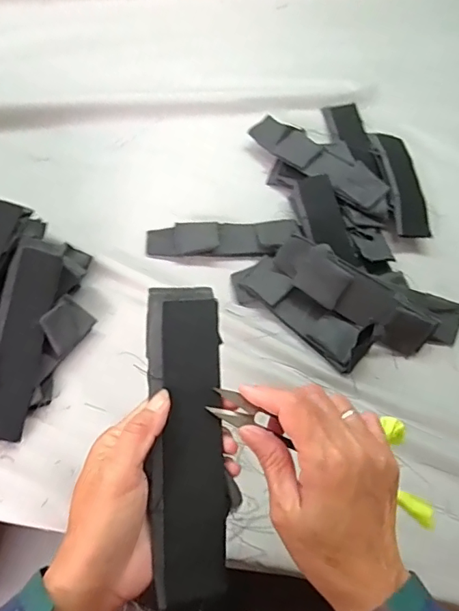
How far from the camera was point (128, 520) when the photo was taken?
0.905 feet

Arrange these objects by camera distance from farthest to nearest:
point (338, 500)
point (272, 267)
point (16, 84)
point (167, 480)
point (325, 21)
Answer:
point (325, 21) → point (16, 84) → point (272, 267) → point (167, 480) → point (338, 500)

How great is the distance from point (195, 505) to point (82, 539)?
0.228ft

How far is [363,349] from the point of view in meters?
0.499

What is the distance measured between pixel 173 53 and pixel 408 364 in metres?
0.632

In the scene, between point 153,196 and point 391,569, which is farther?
point 153,196

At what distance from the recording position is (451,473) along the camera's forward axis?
1.573 feet

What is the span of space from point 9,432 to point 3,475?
3.8 centimetres

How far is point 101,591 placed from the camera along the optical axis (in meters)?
0.271

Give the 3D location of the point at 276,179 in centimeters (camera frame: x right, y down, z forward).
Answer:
(6.1, -16.5, 63.8)

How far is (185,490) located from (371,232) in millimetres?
397

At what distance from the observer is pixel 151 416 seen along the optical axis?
30.0 centimetres

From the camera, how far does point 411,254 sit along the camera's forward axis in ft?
1.904

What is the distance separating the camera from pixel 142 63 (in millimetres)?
808

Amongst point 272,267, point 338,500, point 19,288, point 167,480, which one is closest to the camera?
point 338,500

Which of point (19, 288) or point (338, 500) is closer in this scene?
point (338, 500)

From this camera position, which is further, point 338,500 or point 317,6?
point 317,6

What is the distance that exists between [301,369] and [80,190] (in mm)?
365

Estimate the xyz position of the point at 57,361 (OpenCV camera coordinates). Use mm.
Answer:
(-175, 57, 494)

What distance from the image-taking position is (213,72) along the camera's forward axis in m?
0.829

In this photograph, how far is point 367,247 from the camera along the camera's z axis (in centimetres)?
56.9

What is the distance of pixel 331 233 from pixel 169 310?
0.307 meters

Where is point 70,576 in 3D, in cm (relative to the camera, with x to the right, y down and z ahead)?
(-8.6, 14.7, 26.5)
